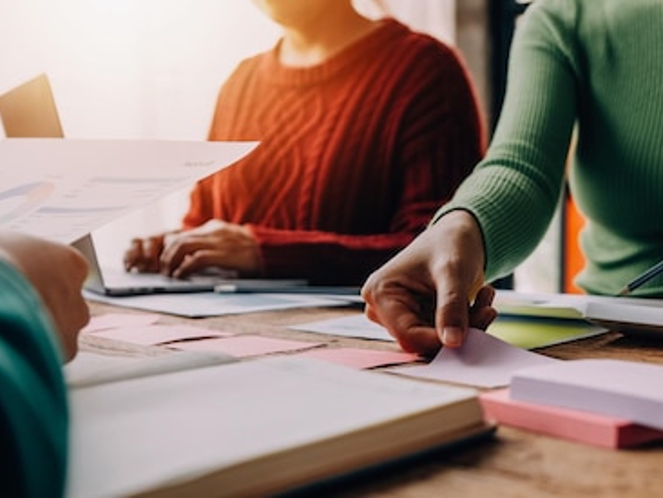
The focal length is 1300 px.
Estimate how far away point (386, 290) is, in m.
0.82
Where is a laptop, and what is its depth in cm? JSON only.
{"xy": [171, 285], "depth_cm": 111.6}
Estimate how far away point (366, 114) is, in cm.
147.7
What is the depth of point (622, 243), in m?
1.25
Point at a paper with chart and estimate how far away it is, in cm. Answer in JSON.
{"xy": [67, 185], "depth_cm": 92.1}
